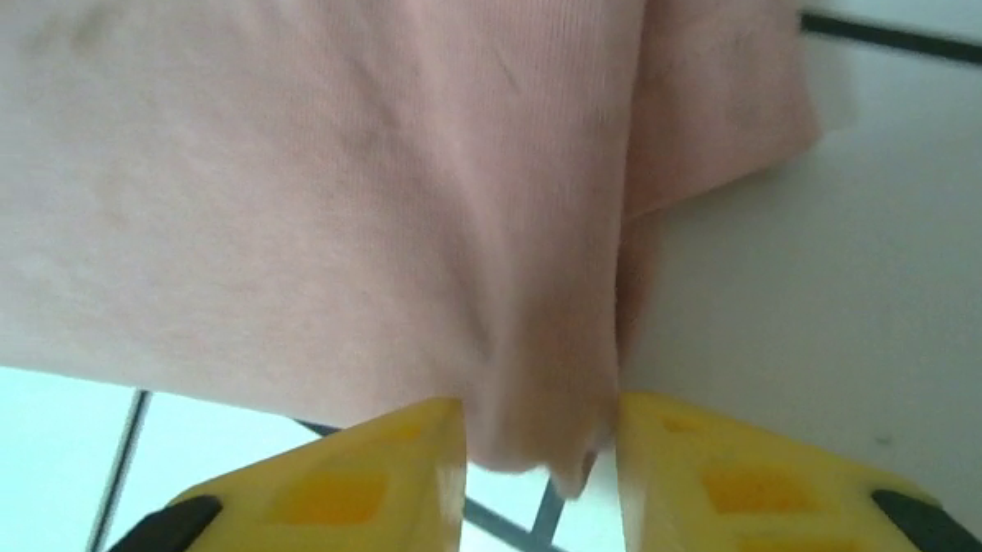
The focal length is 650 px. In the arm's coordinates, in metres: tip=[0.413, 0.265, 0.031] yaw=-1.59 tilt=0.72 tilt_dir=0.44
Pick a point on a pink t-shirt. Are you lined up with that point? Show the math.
Pink t-shirt: at (329, 101)
Where the gripper would land if it went straight down: (560, 418)
Gap right in the picture ≈ -0.050 m
Gap up in the picture ≈ 0.059 m
Picture right, in the arm's axes = (cos(yaw), sin(yaw)) = (cos(-1.59), sin(-1.59)) = (-0.019, -1.000)
Picture up, in the arm's axes = (-sin(yaw), cos(yaw)) = (1.000, -0.019)
Move = gap right · picture right + gap up · picture up = -0.050 · (-0.019, -1.000) + 0.059 · (1.000, -0.019) = (0.060, 0.049) m
Target = tip + move = (0.413, 0.265) + (0.060, 0.049) = (0.473, 0.314) m
Distance to move = √(0.060² + 0.049²) = 0.077 m
Lined up (within 0.02 m)? 0.077 ≥ 0.02, so no
